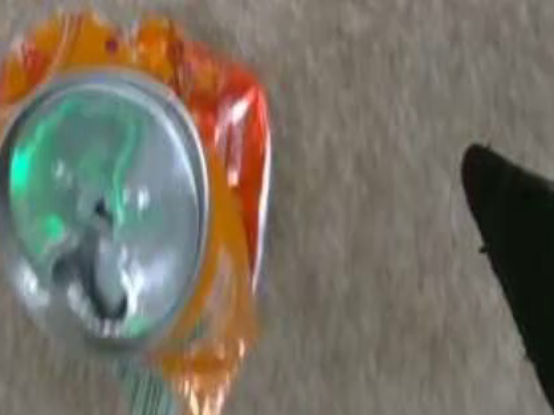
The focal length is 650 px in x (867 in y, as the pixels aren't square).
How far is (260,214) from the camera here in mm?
185

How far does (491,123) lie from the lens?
20.0 cm

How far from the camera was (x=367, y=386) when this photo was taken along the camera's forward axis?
0.193 m

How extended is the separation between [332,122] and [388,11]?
31mm

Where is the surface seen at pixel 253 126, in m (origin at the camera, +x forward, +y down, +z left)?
(0.178, -0.017, 0.007)

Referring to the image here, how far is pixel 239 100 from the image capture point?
17.6cm

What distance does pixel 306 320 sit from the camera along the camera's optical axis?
0.193m

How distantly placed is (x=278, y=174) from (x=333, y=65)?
30 mm

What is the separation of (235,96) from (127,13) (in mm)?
45

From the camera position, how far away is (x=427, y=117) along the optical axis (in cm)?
19.9

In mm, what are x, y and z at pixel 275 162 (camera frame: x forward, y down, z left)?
(195, -10, 1)

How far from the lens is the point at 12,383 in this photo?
7.31 inches

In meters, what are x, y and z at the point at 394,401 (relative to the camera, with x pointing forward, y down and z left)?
(0.193, 0.041, -0.032)

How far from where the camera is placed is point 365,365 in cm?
19.3

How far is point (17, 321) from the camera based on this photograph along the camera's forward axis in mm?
187

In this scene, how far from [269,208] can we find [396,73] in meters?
0.049

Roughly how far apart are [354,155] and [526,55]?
0.055m

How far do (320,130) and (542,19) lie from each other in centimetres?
7.0
